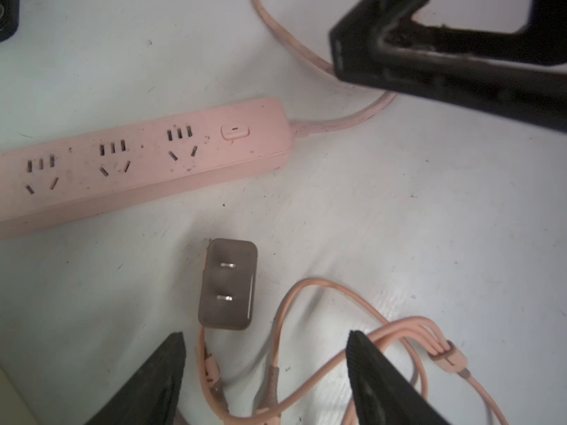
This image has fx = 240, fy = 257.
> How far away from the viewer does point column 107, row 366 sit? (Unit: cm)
roughly 13.6 cm
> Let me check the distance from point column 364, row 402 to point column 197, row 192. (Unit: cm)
roughly 14.7 cm
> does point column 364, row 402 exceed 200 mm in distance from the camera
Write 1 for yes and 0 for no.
0
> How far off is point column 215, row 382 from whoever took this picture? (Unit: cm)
roughly 13.9 cm
